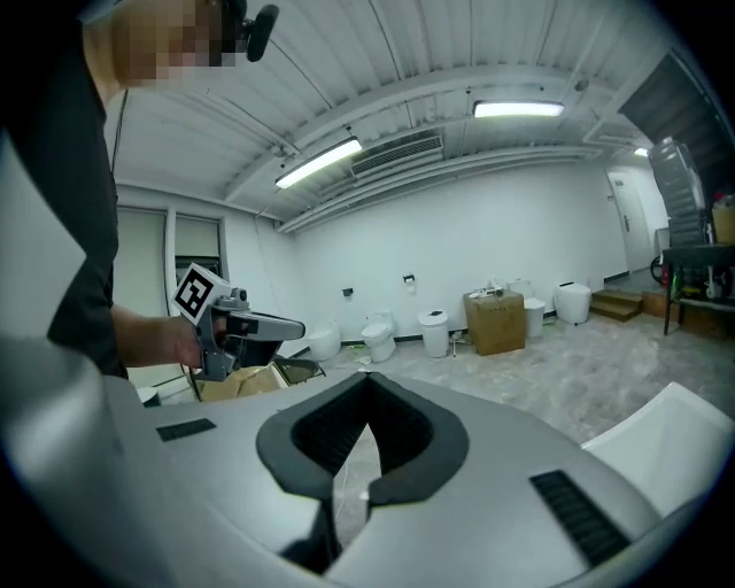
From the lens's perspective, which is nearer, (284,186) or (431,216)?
(284,186)

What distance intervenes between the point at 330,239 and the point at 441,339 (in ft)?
8.736

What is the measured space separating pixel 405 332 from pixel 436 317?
0.849 metres

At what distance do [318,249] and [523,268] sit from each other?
3.709 m

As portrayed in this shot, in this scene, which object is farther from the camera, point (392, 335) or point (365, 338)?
point (392, 335)

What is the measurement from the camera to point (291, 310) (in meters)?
3.269

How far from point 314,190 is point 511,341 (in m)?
3.770

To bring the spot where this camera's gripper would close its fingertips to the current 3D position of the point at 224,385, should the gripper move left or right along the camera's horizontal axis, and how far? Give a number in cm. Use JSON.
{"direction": "left", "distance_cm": 97.2}

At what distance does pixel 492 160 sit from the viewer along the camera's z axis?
1925 mm

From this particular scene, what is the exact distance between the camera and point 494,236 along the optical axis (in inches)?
91.86

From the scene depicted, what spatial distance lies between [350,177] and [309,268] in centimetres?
196.5

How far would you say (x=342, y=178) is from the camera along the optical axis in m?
2.683

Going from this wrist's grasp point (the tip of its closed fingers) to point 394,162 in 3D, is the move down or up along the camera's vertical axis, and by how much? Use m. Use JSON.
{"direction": "up", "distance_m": 1.808}

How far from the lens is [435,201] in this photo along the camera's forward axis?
2605 millimetres

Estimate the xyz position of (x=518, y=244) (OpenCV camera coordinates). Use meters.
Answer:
(2.373, -0.688, 2.197)

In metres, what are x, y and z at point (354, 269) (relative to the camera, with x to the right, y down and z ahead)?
(-0.256, -0.343, 3.215)

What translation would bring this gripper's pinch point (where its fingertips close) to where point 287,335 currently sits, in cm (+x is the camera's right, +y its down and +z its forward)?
(-10.4, 1.4, 11.6)

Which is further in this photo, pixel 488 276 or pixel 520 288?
pixel 488 276

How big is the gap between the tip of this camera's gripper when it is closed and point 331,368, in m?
2.660

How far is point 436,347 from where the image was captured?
82.48 inches

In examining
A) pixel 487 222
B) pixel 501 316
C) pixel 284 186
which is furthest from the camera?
pixel 487 222

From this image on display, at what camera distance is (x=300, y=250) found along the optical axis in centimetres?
363.0

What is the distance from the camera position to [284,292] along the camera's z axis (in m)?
3.195

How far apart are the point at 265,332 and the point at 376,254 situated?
2925 millimetres

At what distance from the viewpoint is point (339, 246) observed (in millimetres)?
3284

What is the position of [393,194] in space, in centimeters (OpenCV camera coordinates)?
(43.8, -161.0, 278.4)

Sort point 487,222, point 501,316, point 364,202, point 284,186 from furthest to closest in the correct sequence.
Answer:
point 364,202, point 487,222, point 284,186, point 501,316
